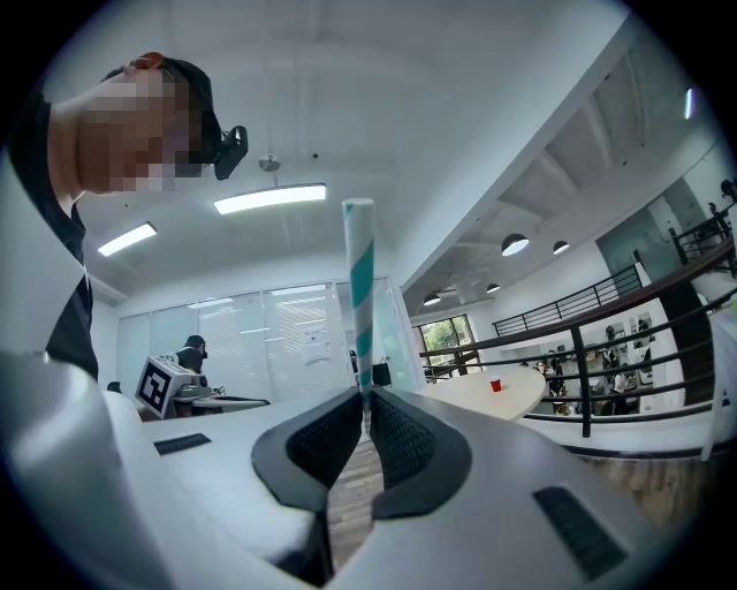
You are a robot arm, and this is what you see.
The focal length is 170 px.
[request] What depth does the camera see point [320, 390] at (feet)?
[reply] approximately 6.7 ft
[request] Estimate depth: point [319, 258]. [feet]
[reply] approximately 8.7 ft
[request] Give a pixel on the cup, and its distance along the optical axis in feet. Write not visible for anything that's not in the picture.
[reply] [494, 386], 2.6 ft
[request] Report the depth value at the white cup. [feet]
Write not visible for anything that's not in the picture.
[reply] not visible
